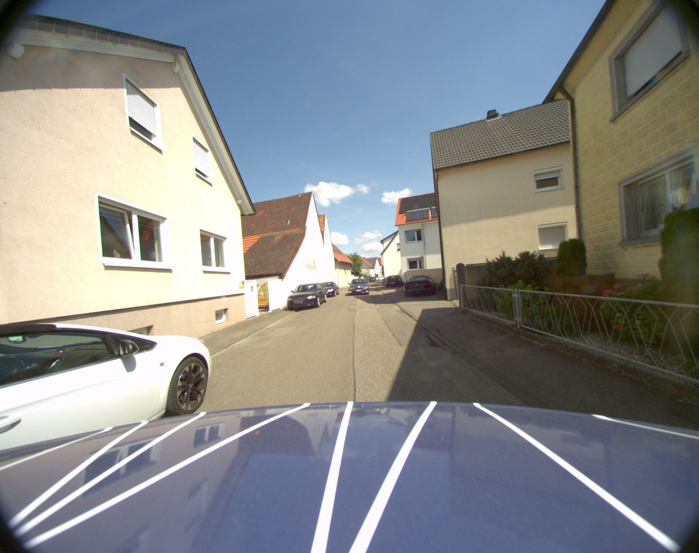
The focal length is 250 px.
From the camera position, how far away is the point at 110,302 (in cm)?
492

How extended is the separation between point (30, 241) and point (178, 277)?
3152 mm

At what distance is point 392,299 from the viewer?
17.4 meters

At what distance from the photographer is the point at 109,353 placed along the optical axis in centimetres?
238

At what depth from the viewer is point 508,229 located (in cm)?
1128

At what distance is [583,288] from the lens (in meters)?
5.06

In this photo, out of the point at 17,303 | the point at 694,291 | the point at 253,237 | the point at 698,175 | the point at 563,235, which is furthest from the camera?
the point at 253,237

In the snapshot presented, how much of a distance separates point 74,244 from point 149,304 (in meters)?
1.92

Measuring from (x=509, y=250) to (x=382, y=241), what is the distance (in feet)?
98.2

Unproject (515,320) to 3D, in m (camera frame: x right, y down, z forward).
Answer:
(3.53, 0.88, 5.28)

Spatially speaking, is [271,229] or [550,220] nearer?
[550,220]

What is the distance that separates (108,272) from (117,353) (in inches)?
140

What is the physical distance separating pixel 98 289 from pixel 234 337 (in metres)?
4.06

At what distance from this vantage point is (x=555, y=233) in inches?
425

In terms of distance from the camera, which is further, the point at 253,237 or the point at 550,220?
the point at 253,237

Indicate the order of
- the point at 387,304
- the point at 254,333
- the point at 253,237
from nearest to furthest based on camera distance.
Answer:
1. the point at 254,333
2. the point at 387,304
3. the point at 253,237

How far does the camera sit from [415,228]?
24757 millimetres

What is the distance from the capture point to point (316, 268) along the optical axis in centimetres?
2465

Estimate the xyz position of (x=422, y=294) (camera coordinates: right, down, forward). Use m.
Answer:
(4.66, 0.98, 15.94)

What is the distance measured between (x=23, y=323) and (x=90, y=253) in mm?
1514

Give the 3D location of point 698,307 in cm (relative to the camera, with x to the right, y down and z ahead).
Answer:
(460, 37, 324)

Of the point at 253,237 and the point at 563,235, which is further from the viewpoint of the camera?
the point at 253,237

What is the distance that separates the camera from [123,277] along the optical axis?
206 inches
